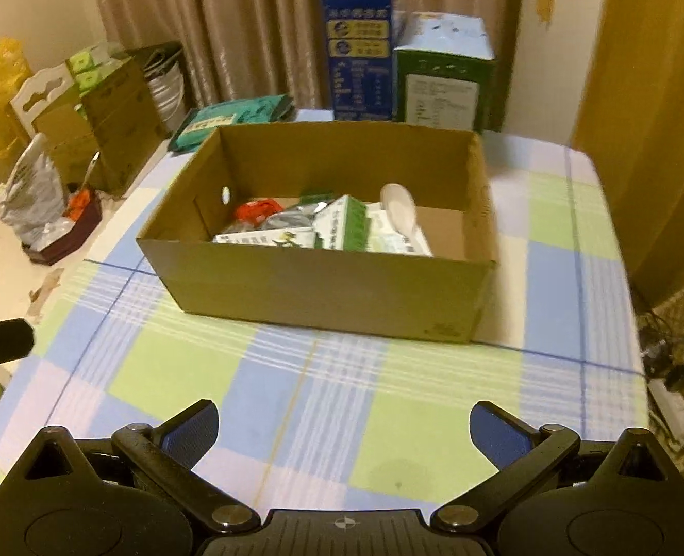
The Euclidean distance from the blue milk carton @ (358, 42) to the green-white carton @ (440, 78) measures 12 cm.
The z-distance from the camera to the green-white carton @ (440, 78) is 45 cm.
The camera is separated from the open cardboard box @ (324, 290) by 37 cm.
